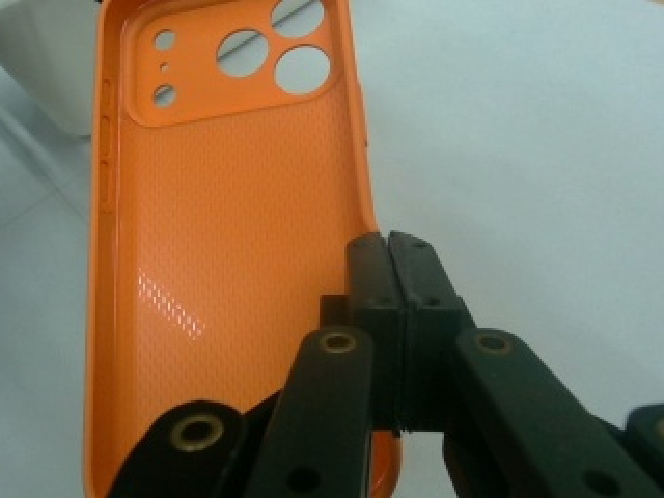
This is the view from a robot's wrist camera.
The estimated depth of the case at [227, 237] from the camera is 11.0 cm.
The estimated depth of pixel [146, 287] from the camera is 10.9 cm.
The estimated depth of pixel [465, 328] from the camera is 7.3 cm.
